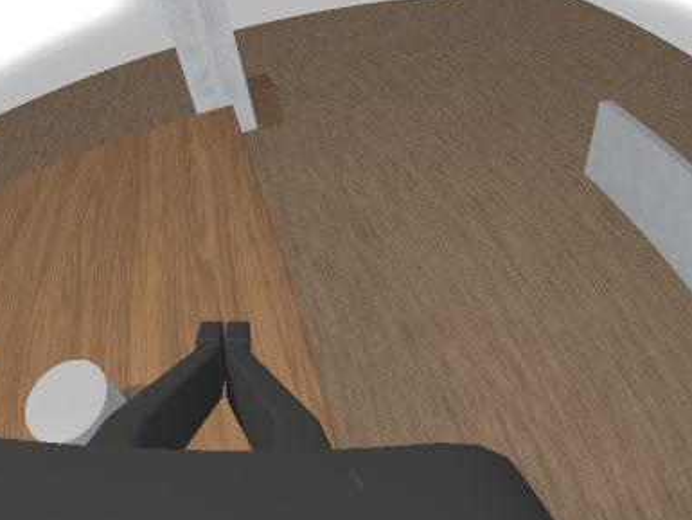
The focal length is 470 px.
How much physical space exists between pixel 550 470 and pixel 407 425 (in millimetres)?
435

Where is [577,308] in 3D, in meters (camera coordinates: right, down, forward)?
(0.812, 0.147, 1.511)

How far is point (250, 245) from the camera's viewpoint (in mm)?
428

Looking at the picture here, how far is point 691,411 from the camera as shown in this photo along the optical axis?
1196 millimetres

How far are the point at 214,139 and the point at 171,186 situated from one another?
0.338ft

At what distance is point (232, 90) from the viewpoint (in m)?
2.32

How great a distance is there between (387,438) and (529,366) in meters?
0.50

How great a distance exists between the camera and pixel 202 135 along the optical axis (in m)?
0.59

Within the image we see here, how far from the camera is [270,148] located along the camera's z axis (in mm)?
2351

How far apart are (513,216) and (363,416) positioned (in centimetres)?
104.6

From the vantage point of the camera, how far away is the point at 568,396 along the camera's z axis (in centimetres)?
128.4

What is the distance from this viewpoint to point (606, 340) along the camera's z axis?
1410 millimetres

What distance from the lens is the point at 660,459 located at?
3.625 ft

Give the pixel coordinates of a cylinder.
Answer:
(70, 403)

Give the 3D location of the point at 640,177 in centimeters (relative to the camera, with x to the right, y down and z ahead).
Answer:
(122.2, -35.6, 168.1)
